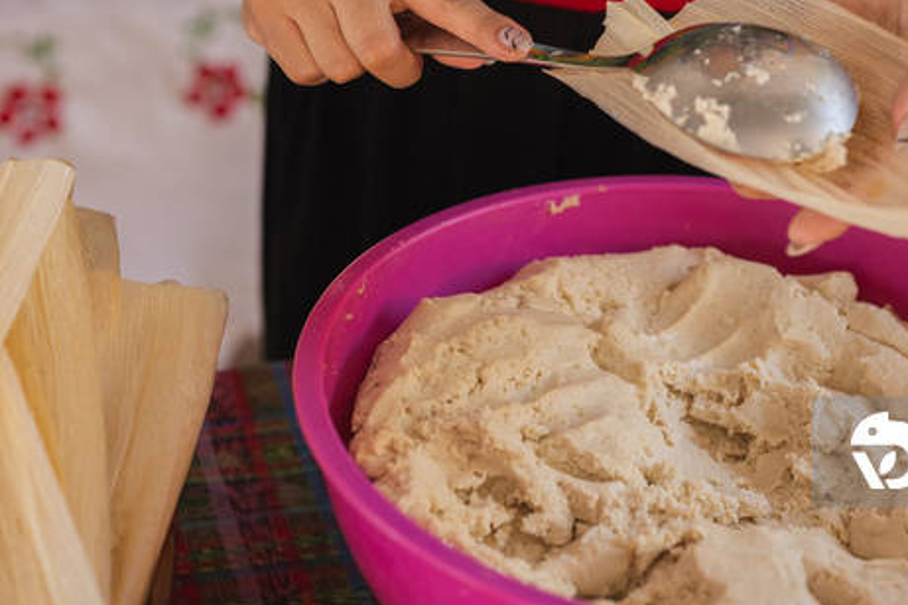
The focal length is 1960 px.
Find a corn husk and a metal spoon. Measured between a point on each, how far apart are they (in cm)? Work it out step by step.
Corn husk: pixel (875, 172), depth: about 80.1 cm
Metal spoon: pixel (727, 87), depth: about 79.3 cm
Difference across the image: about 7.0 cm
Depth difference = 80.1 - 79.3 = 0.8 cm
Total distance = sqrt(difference across the image^2 + depth difference^2) = sqrt(7.0^2 + 0.8^2) = 7.0 cm
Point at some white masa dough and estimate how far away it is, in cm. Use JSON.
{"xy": [688, 442], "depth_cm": 77.9}
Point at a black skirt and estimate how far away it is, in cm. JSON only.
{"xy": [422, 154], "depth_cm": 106.5}
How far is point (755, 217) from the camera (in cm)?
88.5
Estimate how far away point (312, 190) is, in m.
1.090
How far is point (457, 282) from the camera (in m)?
0.862
